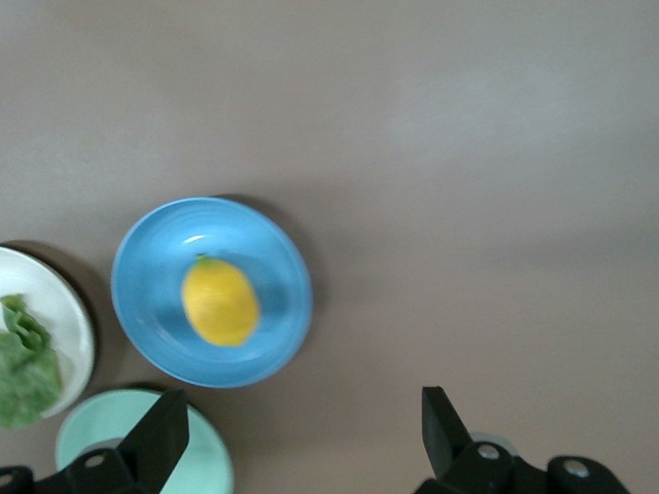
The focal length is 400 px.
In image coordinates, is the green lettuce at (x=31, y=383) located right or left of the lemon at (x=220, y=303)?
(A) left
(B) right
A
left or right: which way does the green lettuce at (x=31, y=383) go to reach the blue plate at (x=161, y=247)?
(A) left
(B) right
B
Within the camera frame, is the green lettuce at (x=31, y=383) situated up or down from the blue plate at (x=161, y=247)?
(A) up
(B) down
B
